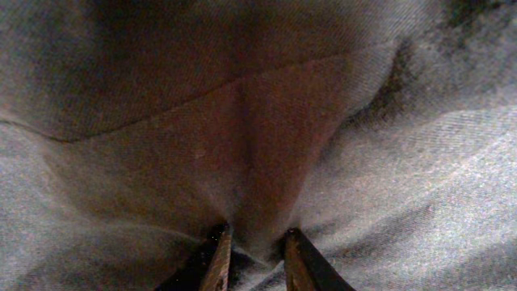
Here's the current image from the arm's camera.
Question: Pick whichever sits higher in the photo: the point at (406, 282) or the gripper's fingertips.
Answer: The gripper's fingertips

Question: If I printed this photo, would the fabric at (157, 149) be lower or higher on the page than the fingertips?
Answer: Higher

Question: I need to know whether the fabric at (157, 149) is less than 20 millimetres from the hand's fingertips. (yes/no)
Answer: No

